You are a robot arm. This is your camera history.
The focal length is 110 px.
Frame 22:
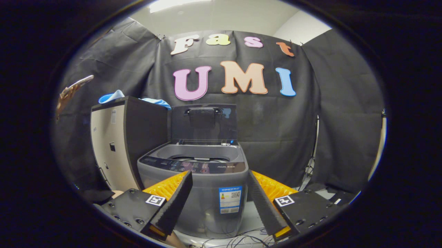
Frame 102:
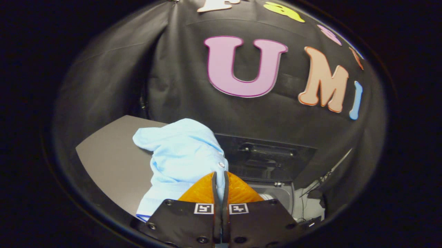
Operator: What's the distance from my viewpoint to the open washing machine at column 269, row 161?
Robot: 0.326 m
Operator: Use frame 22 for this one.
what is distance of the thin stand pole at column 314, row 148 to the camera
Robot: 0.787 m
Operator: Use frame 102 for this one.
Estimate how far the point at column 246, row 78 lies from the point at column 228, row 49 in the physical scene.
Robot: 0.150 m
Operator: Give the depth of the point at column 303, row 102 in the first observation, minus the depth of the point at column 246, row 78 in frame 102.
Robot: 0.373 m
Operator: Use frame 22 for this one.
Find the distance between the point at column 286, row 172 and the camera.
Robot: 0.812 m
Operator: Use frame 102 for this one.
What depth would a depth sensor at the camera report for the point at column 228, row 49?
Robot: 0.317 m
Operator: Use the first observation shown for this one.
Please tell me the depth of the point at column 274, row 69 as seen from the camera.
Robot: 0.747 m
